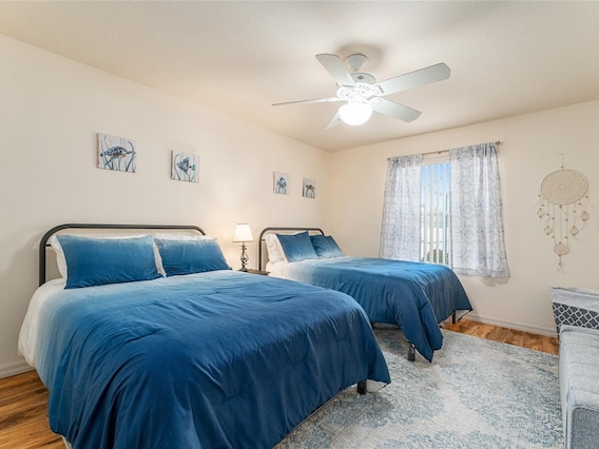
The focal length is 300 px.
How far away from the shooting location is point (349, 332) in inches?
74.4

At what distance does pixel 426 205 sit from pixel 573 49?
2.38m

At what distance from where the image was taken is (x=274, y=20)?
2024mm

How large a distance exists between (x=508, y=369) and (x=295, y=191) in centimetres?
344

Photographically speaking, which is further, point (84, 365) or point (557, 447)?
point (557, 447)

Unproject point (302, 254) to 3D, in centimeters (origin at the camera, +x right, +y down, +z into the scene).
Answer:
(4, 40, 399)

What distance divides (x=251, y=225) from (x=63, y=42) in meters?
2.61

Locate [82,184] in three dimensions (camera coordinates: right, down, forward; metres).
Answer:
(-1.92, -0.35, 2.65)

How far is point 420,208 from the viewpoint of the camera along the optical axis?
14.6 feet

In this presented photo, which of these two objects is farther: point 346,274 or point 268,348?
point 346,274

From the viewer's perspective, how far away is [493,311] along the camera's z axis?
12.6 ft

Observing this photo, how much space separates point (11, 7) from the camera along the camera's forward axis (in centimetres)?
198

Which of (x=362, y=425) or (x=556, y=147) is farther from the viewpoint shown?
(x=556, y=147)

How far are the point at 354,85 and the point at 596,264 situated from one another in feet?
10.7

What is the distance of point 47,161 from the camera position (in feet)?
8.09

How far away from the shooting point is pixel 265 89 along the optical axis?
304cm

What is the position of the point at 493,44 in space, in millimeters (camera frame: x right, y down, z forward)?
(1458, -1354, 2270)

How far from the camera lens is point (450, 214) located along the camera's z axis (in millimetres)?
4120

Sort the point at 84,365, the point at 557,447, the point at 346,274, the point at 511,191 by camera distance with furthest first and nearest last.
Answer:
the point at 511,191 → the point at 346,274 → the point at 557,447 → the point at 84,365

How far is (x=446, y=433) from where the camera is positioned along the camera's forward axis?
172 centimetres

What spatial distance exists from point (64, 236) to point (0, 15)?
1.57 m

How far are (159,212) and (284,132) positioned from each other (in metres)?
2.18

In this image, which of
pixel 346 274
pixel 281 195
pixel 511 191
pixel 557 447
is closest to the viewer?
pixel 557 447
